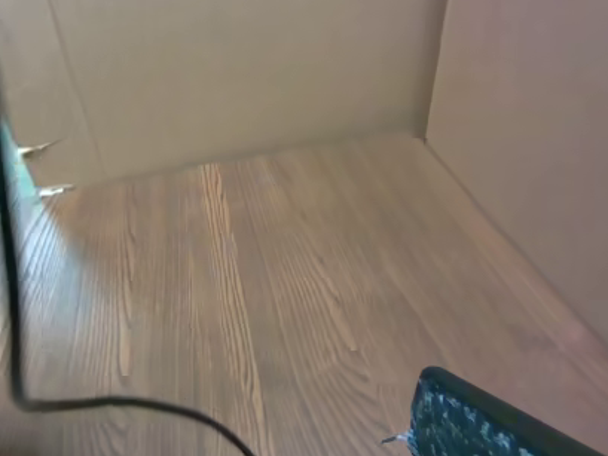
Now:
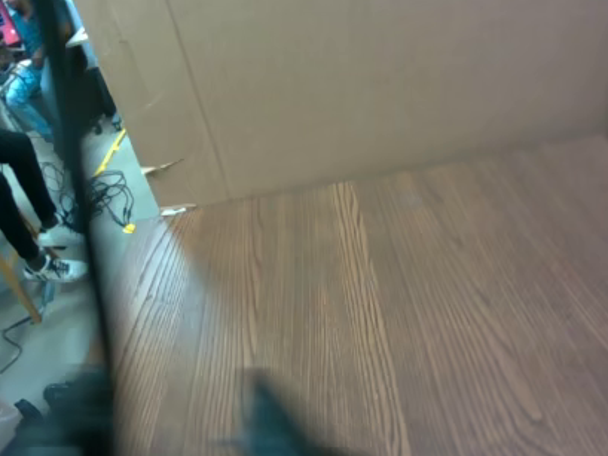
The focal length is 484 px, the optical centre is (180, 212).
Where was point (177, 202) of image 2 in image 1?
[54, 183]
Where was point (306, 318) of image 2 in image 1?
[176, 285]
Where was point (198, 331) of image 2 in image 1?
[76, 303]
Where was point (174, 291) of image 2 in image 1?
[52, 268]
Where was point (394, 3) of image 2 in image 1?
[251, 5]
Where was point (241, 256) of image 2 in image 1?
[117, 232]
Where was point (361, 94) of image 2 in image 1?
[225, 84]
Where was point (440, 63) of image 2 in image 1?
[289, 60]
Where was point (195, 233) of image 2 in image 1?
[72, 213]
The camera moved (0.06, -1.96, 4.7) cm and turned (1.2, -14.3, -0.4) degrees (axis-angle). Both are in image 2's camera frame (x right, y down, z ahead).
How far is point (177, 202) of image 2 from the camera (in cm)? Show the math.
In image 1: (54, 183)
Lens distortion: small
Corrected for the turn = (54, 183) rotated by (-1.2, 14.3, 0.4) degrees = (178, 194)
Disparity in y = 194 - 202 = -8 px, too small to triangulate
Depth ~ 97.3 cm
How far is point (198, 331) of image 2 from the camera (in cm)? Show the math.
In image 1: (76, 303)
Lens distortion: small
Corrected for the turn = (76, 303) rotated by (-1.2, 14.3, 0.4) degrees = (198, 311)
Disparity in y = 311 - 331 = -20 px
Pixels from centre = 311 - 212 = 99 px
Depth = (focal length * move down - pixels from centre * move ahead) / disparity = (484 * (-1.96) - 99 * 4.7) / (-20) = (-948.64 - 465.3) / (-20) = -1413.94 / (-20) = 70.7 cm
